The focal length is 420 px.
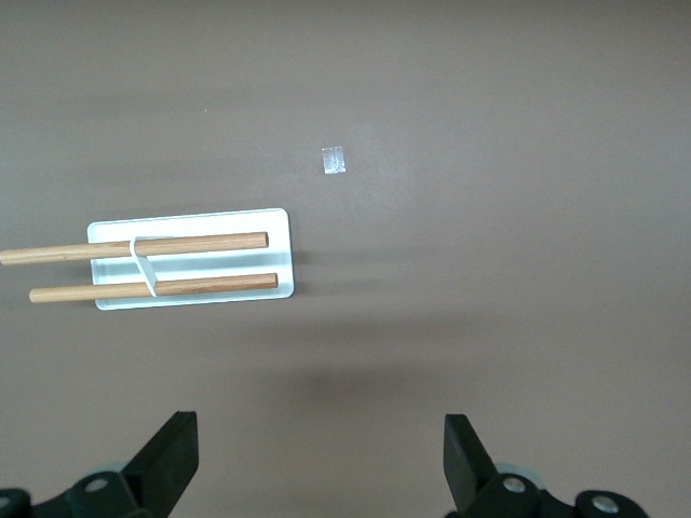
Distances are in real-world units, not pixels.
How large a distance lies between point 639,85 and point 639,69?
0.02m

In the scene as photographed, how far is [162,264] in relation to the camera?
49.7 centimetres

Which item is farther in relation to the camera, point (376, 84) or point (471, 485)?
point (376, 84)

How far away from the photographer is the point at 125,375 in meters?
0.51

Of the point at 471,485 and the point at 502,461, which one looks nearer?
the point at 471,485

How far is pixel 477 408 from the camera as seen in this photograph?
0.51 metres

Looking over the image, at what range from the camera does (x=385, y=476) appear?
515 millimetres

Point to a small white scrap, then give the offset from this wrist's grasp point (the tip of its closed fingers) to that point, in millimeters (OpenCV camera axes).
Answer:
(334,159), offset (-7, -184, 325)

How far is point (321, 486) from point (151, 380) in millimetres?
247

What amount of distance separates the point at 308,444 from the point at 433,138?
0.40m

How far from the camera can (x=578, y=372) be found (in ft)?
1.65

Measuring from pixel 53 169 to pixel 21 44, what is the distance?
0.482 feet

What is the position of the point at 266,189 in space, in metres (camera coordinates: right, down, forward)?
(-0.097, -0.087, 0.493)

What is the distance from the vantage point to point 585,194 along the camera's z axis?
0.49 m

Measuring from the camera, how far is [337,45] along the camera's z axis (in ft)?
1.58

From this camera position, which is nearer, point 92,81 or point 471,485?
point 471,485

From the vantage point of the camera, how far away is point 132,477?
0.11 metres

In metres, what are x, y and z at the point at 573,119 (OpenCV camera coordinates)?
(0.262, -0.168, 0.483)

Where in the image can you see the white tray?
(195, 259)
